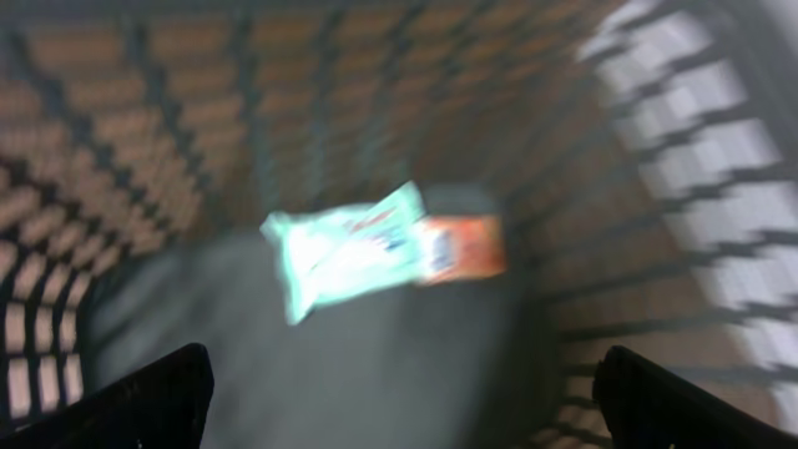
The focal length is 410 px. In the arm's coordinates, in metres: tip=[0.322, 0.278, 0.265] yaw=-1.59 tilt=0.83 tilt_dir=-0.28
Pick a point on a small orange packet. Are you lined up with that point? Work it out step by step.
Small orange packet: pixel (458, 238)
Where the gripper would land if lowered straight down: (317, 365)
Gap right in the picture: about 0.107 m
Gap up in the picture: about 0.104 m
Picture right, in the arm's axes = (cos(yaw), sin(yaw)) = (cos(-1.59), sin(-1.59)) = (-0.019, -1.000)
Picture up, in the arm's axes = (-sin(yaw), cos(yaw)) = (1.000, -0.019)
Move = gap right * picture right + gap up * picture up = 0.107 * (-0.019, -1.000) + 0.104 * (1.000, -0.019) = (0.102, -0.109) m
Goal = tip + move = (0.322, 0.278) + (0.102, -0.109) = (0.424, 0.169) m
Distance to move = sqrt(0.102^2 + (-0.109)^2) = 0.149 m
Lined up (within 0.02 m)? 0.149 >= 0.02, so no
